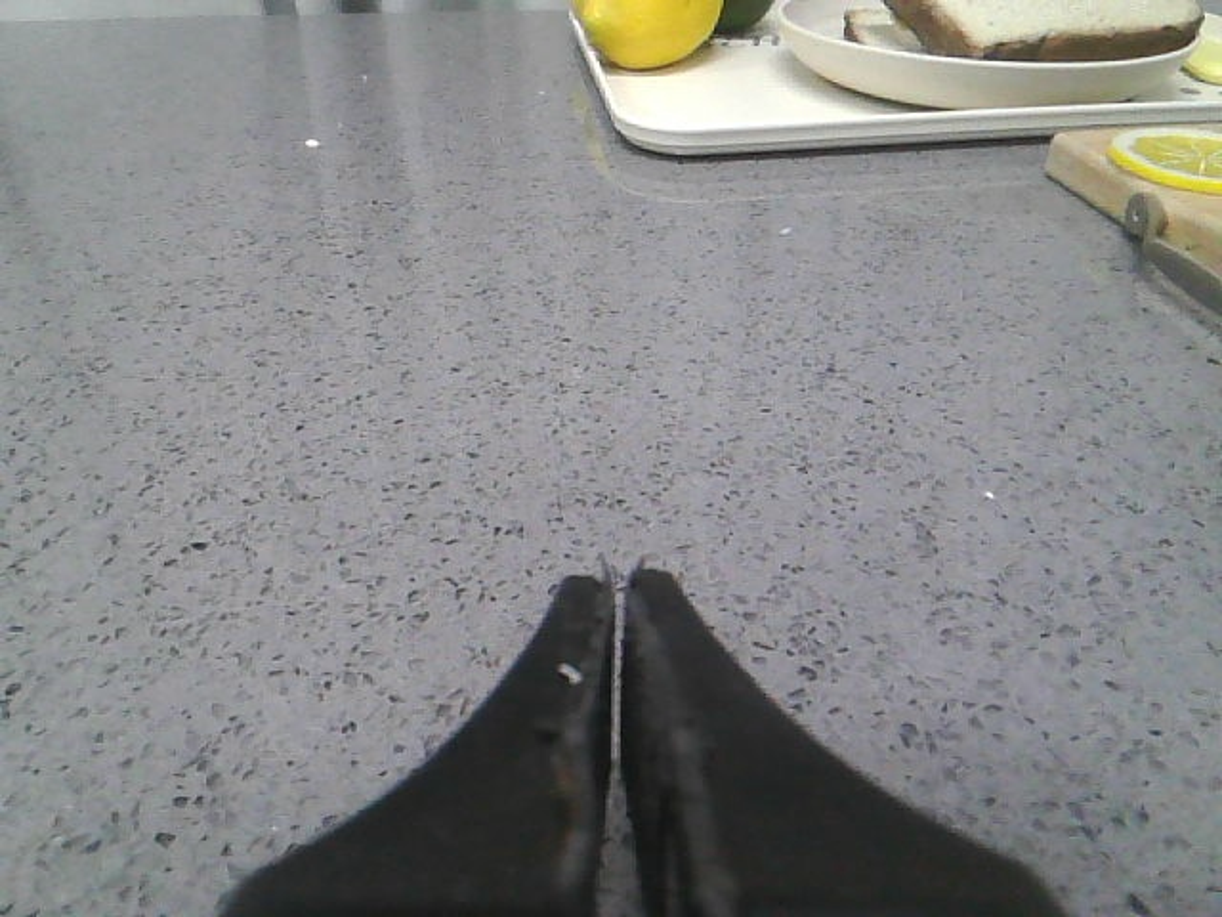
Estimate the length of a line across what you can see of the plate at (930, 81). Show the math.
Actual span ≈ 17.0 cm
Edges: (781, 39), (1158, 84)
Apparent span = √((1158 - 781)² + (84 - 39)²) = 380 px
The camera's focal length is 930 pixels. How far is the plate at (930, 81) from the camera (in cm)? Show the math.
Distance from the camera = focal length × actual span / apparent span = 930 × 17.0 / 380 = 41.6 cm
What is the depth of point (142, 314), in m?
0.28
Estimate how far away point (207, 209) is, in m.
0.35
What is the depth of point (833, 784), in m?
0.07
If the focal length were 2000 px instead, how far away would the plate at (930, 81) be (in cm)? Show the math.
Distance from the camera = focal length × actual span / apparent span = 2000 × 17.0 / 380 = 89.5 cm
